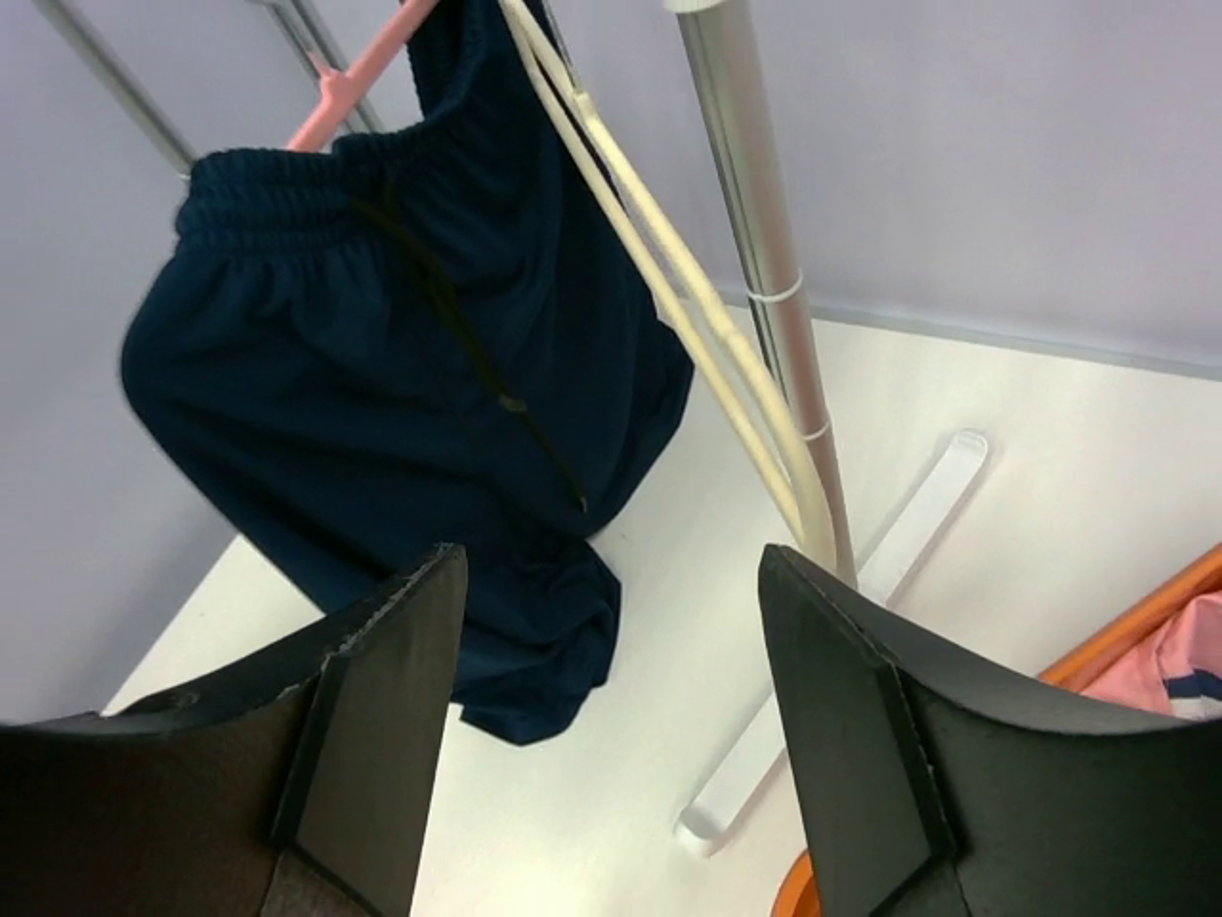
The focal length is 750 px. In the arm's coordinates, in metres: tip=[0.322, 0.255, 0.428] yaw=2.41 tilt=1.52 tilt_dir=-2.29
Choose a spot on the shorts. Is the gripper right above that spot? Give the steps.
Shorts: at (526, 640)
Spot straight below the gripper: (806, 876)
Error right in the image ≈ -0.162 m
Error up in the image ≈ 0.141 m
Image right, in the arm's axes = (cos(yaw), sin(yaw)) = (cos(2.41), sin(2.41)) = (-0.744, 0.668)
Image up, in the arm's axes = (-sin(yaw), cos(yaw)) = (-0.668, -0.744)
Move = error right × image right + error up × image up = -0.162 × (-0.744, 0.668) + 0.141 × (-0.668, -0.744) = (0.026, -0.213) m
Target = tip + move = (0.322, 0.255) + (0.026, -0.213) = (0.348, 0.042) m
Length of the move = √(0.026² + (-0.213)²) = 0.215 m
Lined up (within 0.02 m)? 0.215 ≥ 0.02, so no
